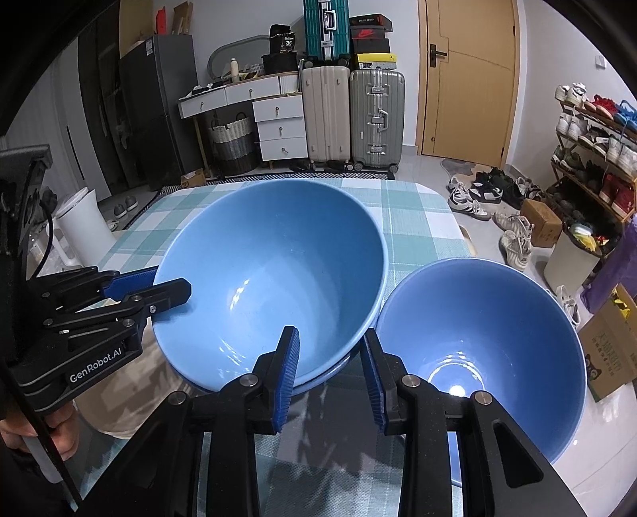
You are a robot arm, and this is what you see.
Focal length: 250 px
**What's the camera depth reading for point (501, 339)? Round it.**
about 0.19 m

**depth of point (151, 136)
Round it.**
about 1.52 m

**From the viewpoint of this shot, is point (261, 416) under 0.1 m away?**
yes

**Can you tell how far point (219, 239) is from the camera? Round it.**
about 0.21 m

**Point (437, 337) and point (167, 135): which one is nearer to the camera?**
point (437, 337)

